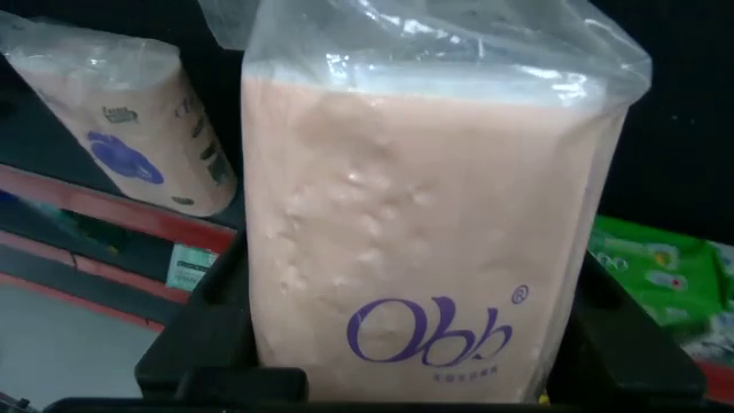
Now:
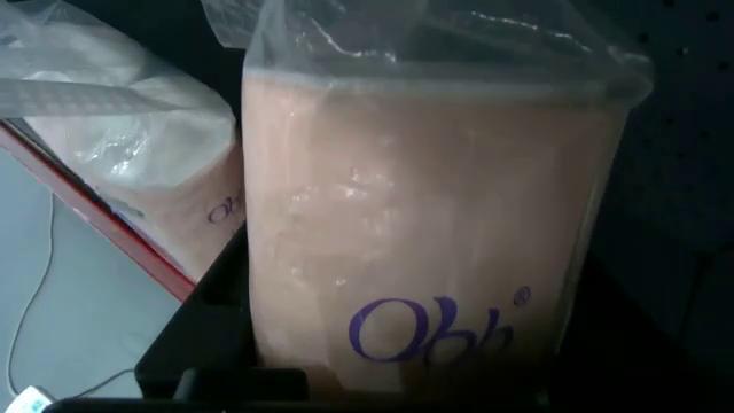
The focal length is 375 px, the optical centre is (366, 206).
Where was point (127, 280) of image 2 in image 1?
[93, 335]
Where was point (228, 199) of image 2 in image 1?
[185, 99]
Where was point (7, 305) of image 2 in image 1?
out of view
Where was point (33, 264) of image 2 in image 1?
out of view
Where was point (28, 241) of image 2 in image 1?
out of view
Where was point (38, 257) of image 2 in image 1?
out of view
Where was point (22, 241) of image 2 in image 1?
out of view
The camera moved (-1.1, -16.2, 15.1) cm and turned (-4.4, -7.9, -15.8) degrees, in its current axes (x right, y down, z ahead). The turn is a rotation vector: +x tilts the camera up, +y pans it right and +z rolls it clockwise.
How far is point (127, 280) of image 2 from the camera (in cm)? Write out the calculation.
Same point in image 1: (93, 335)
Lens distortion: small
Corrected for the turn = (93, 335) rotated by (4.4, 7.9, 15.8) degrees = (150, 230)
Parallax in y = 230 − 280 = -50 px
Pixels from centre = 230 − 206 = 24 px
Depth = (focal length × move down − pixels from centre × move ahead) / parallax = (375 × (-16.2) − 24 × 15.1) / (-50) = (-6075 − 362.4) / (-50) = -6437.4 / (-50) = 128.7 cm
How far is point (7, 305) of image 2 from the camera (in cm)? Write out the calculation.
Same point in image 1: out of view, so can't triangulate
Estimated depth ≈ 122.1 cm
